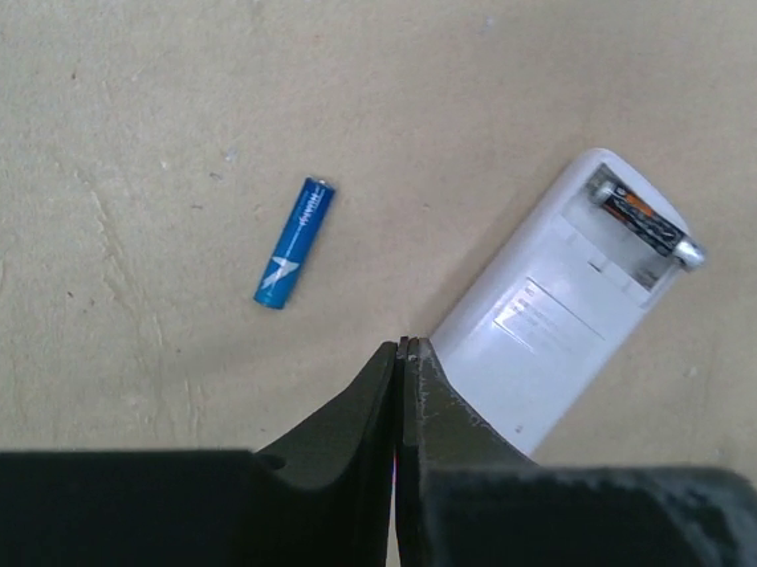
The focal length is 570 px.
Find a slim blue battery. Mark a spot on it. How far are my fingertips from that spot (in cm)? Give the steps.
Where the fingertips would meet: pixel (406, 347), depth ≈ 14.8 cm
Slim blue battery: pixel (294, 243), depth ≈ 17.5 cm
Forward = object depth - fingertip depth = 17.5 - 14.8 = 2.7 cm
Right of the fingertips ≈ -3.6 cm
Down from the fingertips ≈ -2.8 cm
Straight-line distance = sqrt(forward^2 + right^2 + down^2) = sqrt(2.7^2 + (-3.6)^2 + (-2.8)^2) = 5.3 cm
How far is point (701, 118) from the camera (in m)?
0.20
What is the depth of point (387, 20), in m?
0.18
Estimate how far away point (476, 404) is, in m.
0.19
